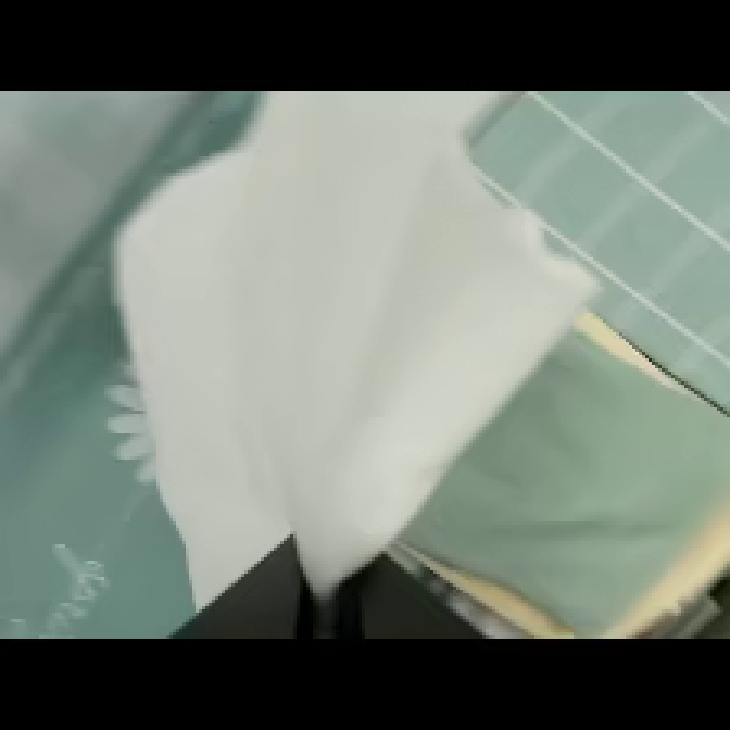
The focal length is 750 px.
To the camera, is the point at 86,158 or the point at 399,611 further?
the point at 86,158

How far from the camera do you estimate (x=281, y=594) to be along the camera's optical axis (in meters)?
0.150

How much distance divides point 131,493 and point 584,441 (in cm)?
30.9

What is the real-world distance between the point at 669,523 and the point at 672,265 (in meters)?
0.162

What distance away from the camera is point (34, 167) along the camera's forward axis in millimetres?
504

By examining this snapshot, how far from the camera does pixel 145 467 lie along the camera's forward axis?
525 mm

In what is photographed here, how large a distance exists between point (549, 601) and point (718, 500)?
0.124 metres

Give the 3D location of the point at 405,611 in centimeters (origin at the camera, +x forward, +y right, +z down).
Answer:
(14.2, 1.7, 3.9)

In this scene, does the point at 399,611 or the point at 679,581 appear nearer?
the point at 399,611

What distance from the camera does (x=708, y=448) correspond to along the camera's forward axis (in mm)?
469

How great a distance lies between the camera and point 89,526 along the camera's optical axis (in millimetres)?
537

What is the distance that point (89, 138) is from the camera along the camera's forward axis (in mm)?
490

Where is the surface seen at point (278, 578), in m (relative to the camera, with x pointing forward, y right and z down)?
(0.158, -0.008, 0.037)

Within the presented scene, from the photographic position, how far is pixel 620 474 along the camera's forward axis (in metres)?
0.476

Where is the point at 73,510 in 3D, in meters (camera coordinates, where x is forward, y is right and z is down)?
(0.536, -0.175, 0.075)

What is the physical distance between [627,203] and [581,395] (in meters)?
0.120

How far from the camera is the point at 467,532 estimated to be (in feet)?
1.621

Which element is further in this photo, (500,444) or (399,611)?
(500,444)

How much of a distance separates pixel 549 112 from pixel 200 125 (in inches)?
8.48

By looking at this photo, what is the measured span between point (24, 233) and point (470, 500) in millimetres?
352

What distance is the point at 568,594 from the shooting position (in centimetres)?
49.6
